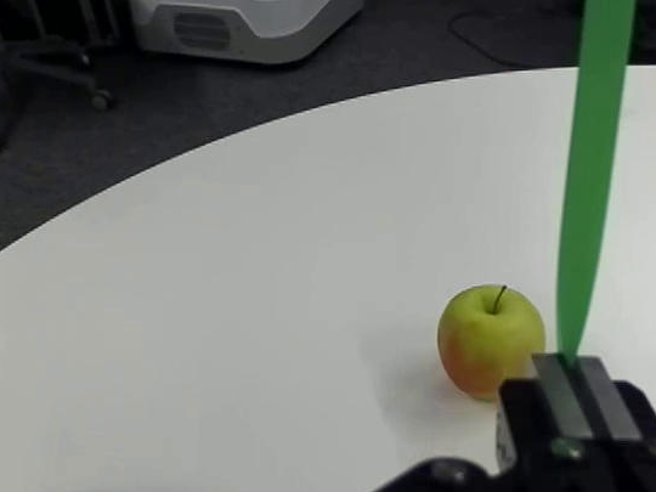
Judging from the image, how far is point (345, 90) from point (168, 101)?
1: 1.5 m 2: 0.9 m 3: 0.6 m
3
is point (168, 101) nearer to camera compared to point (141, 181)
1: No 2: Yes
1
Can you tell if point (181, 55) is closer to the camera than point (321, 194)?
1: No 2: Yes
1
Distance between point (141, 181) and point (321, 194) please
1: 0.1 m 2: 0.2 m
2
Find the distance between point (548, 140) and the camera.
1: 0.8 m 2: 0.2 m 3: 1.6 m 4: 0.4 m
1
